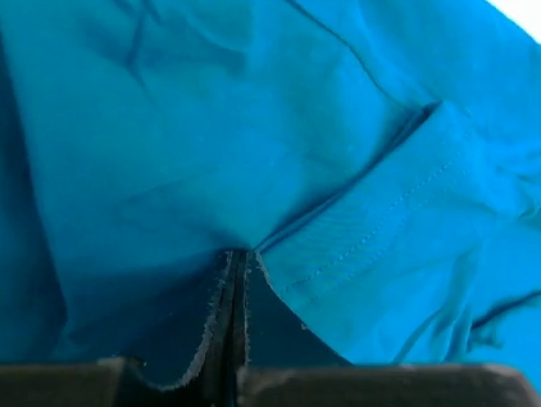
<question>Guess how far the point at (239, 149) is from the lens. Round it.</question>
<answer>15 cm</answer>
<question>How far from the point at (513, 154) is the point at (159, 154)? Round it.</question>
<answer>15 cm</answer>
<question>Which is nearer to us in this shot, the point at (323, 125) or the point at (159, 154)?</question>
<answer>the point at (159, 154)</answer>
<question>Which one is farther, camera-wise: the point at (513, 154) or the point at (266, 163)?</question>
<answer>the point at (513, 154)</answer>
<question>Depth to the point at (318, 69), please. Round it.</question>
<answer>16 cm</answer>
